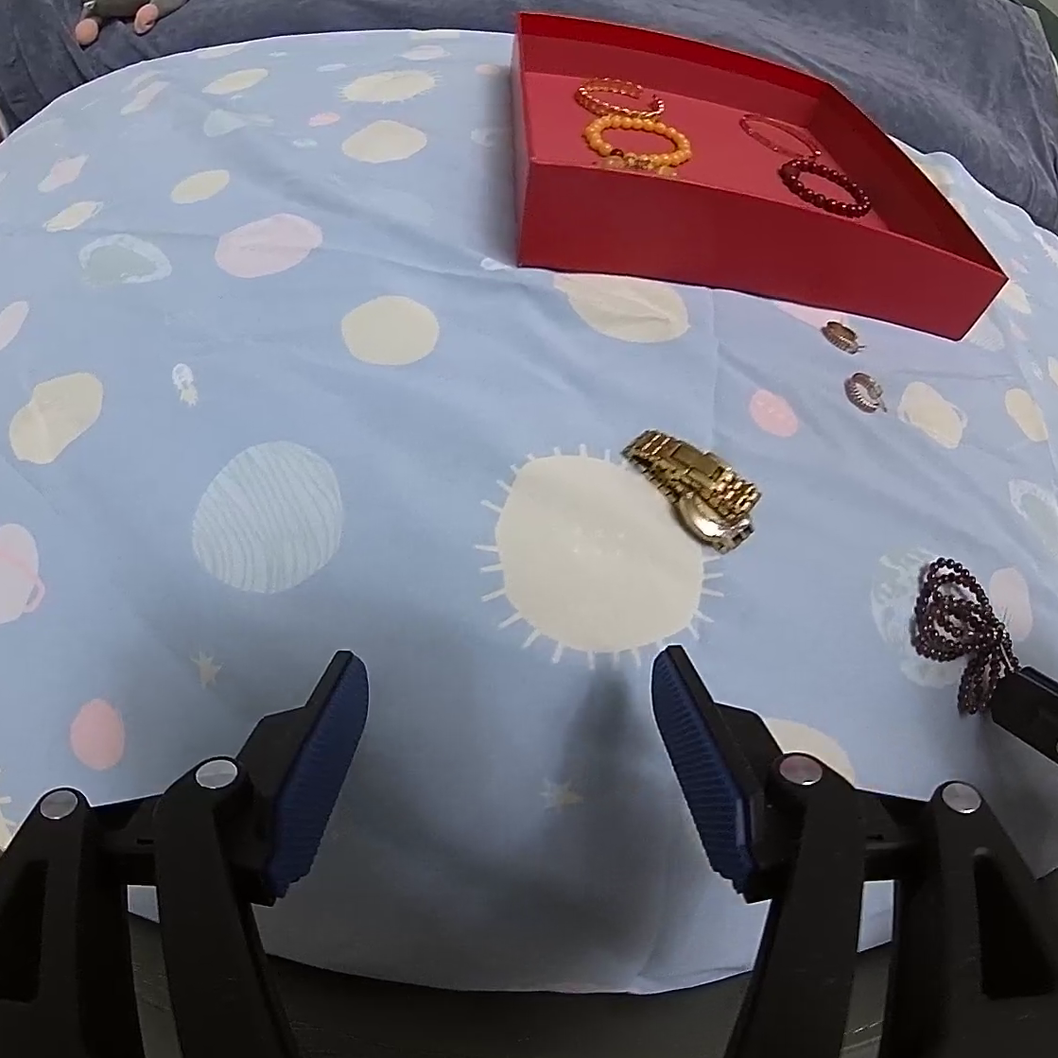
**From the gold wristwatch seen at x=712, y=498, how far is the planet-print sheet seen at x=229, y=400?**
~6.2 inches

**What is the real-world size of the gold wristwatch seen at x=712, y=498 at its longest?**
~1.8 inches

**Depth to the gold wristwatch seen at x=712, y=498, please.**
~6.5 inches

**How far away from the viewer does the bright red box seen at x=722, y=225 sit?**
~7.5 inches

